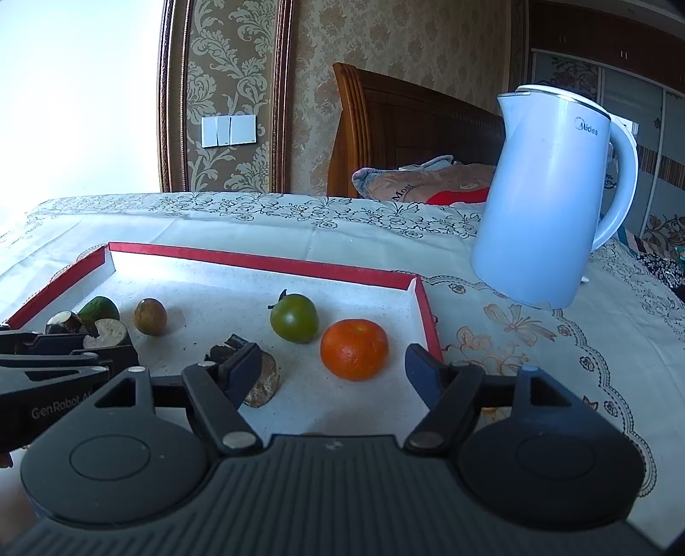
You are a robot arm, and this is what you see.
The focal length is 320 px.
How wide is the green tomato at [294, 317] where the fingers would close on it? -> about 0.04 meters
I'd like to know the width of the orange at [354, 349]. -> about 0.04 meters
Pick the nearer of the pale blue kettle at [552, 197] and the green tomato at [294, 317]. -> the green tomato
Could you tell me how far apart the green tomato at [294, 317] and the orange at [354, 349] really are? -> about 0.05 meters
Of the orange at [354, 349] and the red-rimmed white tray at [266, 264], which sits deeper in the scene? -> the red-rimmed white tray
